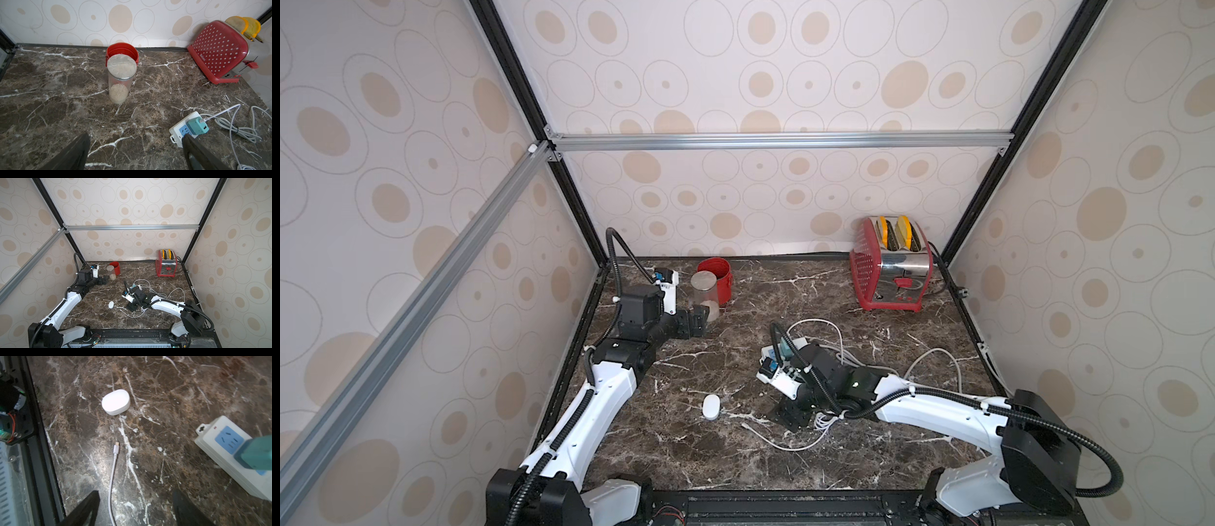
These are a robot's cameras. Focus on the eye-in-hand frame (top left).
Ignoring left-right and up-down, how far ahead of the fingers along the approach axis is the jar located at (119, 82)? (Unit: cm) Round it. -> 14cm
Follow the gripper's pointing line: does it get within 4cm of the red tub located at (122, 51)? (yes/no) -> no
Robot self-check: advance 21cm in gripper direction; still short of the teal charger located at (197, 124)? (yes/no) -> no
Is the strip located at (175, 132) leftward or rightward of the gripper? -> right
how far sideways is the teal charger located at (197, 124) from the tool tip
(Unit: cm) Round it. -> right 18cm
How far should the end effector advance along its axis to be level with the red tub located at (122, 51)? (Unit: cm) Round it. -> 28cm
